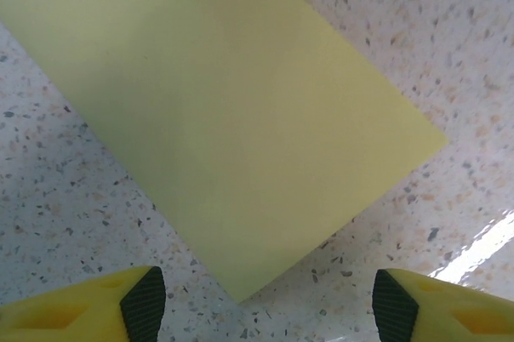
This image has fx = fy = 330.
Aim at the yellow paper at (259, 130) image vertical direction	up
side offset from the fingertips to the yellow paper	left: 4 millimeters
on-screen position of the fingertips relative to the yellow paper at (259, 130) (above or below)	below
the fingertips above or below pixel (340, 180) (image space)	below
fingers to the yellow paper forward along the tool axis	54 millimeters
